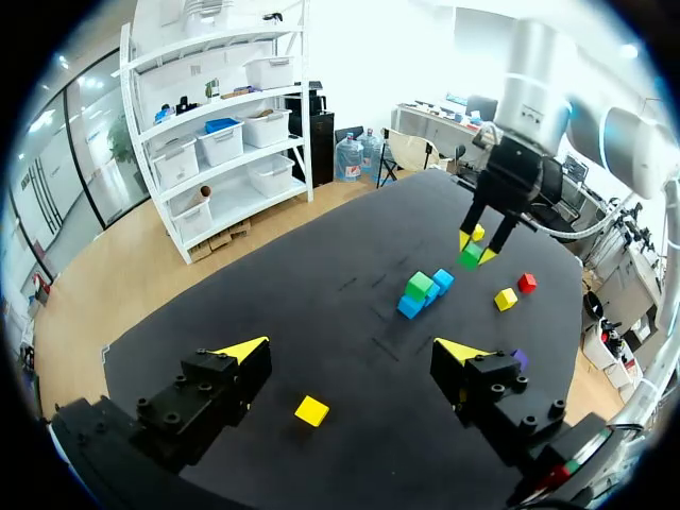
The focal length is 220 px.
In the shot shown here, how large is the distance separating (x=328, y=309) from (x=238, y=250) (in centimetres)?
131.1

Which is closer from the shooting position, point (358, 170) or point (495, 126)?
point (495, 126)

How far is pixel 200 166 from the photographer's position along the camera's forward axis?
110.0cm

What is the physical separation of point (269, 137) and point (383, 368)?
4.884 feet

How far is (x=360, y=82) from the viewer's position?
70.43 inches

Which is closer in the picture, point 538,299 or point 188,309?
point 188,309

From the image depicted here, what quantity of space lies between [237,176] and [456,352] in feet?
6.548

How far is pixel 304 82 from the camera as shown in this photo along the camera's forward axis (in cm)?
110.6

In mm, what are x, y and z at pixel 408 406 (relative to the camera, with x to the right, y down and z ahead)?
(78, 197, 247)

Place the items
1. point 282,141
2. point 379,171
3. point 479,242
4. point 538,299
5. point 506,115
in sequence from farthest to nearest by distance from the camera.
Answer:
point 379,171 > point 282,141 > point 479,242 > point 538,299 > point 506,115

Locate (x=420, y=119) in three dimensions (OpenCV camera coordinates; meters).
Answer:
(0.970, -1.948, 2.559)

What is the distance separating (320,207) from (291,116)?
810 mm

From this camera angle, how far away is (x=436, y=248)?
459mm

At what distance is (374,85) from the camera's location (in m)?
1.899

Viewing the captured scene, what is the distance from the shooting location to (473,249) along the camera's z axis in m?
0.316

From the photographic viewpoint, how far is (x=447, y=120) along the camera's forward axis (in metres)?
1.858

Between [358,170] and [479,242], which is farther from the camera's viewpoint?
[358,170]

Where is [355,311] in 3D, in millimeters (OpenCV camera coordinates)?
(8, 83, 349)

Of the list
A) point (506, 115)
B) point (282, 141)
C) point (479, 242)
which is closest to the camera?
point (506, 115)

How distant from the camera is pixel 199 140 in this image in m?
1.011

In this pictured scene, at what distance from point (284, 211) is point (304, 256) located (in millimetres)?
1420

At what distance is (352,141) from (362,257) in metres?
1.795

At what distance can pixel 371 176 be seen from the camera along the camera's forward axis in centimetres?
210.9
